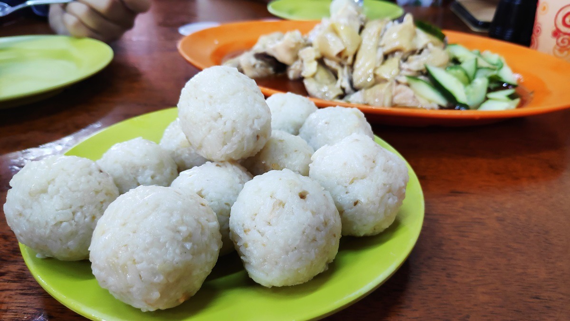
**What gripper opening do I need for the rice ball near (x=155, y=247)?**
4.2 cm

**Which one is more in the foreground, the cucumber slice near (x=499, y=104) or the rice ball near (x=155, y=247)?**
The rice ball

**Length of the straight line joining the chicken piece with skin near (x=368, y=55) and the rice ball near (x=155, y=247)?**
23.9 cm

